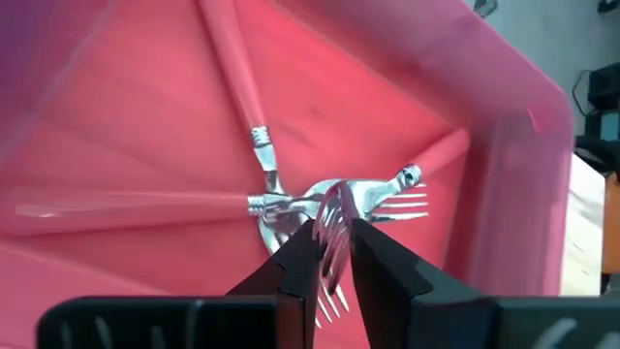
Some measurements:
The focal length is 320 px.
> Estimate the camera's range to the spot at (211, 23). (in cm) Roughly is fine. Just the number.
17
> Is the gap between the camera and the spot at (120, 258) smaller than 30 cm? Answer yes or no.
yes
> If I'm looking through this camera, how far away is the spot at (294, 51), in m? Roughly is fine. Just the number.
0.19
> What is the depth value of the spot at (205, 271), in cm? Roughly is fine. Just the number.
15
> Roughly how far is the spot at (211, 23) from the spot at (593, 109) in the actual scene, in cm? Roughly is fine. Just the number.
260
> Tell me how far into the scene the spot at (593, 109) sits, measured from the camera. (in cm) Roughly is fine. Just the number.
196
